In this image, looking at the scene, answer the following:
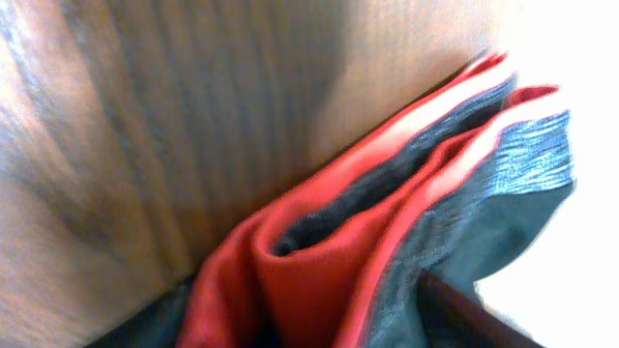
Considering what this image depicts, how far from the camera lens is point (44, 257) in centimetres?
6.8

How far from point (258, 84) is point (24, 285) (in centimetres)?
7.0

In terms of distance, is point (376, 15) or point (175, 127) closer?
point (175, 127)

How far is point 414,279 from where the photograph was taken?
91 mm

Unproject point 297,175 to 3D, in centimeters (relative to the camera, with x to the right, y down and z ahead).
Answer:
(-0.5, 0.0, 10.4)

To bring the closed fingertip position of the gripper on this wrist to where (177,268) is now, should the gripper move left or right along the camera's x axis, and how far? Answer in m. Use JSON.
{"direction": "left", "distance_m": 0.037}

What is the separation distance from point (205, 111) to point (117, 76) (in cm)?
2.0

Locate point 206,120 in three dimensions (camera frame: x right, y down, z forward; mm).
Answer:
(-27, -14, 79)

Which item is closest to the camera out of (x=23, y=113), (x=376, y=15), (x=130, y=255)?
(x=23, y=113)

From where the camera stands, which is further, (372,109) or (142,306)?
(372,109)

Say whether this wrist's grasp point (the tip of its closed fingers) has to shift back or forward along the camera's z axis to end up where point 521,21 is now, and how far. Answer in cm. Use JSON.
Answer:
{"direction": "forward", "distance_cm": 6.1}

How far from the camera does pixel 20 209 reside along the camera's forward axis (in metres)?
0.06

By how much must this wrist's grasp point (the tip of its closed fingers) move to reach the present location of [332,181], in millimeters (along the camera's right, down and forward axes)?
(7, -32, 7)

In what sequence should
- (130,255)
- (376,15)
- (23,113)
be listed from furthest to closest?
1. (376,15)
2. (130,255)
3. (23,113)

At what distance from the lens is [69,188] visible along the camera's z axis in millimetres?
66

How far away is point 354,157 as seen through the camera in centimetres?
10.7

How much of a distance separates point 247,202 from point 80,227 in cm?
4.1

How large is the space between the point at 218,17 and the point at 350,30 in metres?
0.04

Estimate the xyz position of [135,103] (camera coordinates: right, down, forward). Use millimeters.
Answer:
(-39, -15, 68)

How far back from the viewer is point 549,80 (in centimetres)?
20.9

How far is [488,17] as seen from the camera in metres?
0.14

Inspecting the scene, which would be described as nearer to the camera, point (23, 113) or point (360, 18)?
point (23, 113)

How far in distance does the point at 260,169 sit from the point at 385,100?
0.06m

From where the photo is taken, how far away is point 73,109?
0.06 meters

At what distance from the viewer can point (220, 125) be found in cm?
8.2

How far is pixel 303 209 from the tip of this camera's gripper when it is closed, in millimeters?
23

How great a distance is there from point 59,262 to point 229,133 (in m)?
0.05
